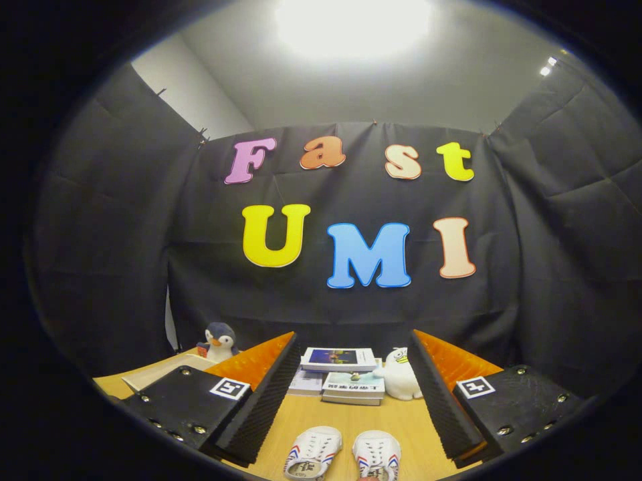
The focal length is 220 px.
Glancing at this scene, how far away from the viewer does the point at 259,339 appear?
938mm

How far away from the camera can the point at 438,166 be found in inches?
39.17

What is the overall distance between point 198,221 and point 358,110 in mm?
2387

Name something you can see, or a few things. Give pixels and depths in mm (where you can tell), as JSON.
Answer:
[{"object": "table", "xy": [349, 417]}, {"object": "white plush toy", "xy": [401, 375], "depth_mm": 457}]

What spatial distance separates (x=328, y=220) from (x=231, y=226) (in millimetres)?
514

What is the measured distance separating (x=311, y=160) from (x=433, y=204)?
0.691 meters

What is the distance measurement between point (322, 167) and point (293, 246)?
0.501 meters

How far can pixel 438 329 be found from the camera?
785mm

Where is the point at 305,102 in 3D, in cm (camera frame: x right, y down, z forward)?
(-28.1, -203.3, 229.8)

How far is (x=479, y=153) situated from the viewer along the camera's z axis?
0.939 m

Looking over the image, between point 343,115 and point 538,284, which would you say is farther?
point 343,115

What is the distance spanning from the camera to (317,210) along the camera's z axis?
3.445ft

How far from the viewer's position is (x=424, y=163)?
1.016m

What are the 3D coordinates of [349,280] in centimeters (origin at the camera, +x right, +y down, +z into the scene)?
(12.2, 20.3, 93.8)

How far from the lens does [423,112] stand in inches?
81.08

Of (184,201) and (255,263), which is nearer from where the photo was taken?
(255,263)

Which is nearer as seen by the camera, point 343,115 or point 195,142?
point 195,142

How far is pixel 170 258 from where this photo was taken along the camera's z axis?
1.109 m
